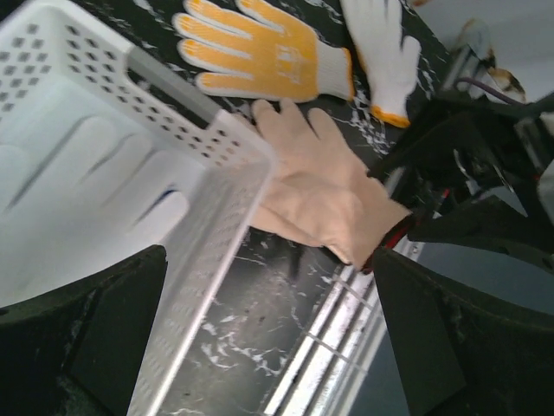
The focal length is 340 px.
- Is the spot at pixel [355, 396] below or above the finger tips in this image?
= below
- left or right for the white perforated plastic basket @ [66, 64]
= left
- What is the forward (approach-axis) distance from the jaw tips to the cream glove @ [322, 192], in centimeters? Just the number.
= 17.4
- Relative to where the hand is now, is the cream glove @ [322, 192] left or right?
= right
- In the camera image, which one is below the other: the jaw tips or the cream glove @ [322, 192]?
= the jaw tips
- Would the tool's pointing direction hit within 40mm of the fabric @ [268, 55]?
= no
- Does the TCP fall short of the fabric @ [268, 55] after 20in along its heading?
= no
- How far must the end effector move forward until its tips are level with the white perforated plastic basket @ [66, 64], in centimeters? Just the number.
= 19.5
